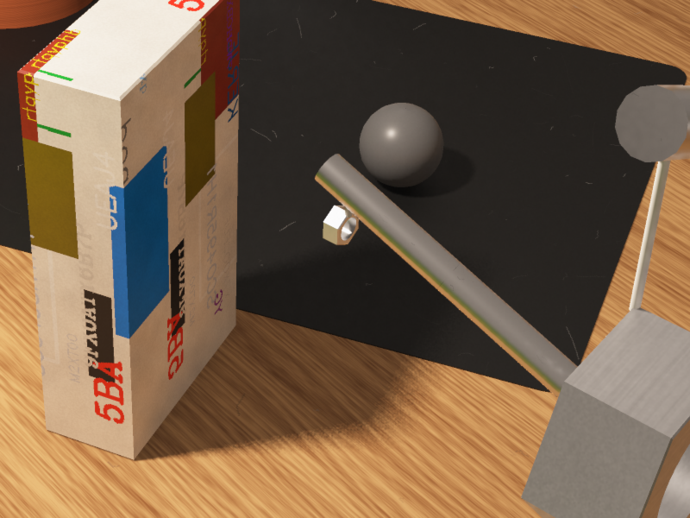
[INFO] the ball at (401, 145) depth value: 76.6 centimetres.
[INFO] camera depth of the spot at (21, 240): 74.5 centimetres.
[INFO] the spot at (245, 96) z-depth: 85.0 centimetres.
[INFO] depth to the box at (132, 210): 57.3 centimetres.
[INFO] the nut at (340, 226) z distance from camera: 44.9 centimetres.
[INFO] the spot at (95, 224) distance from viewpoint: 57.6 centimetres.
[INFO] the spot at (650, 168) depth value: 81.6 centimetres.
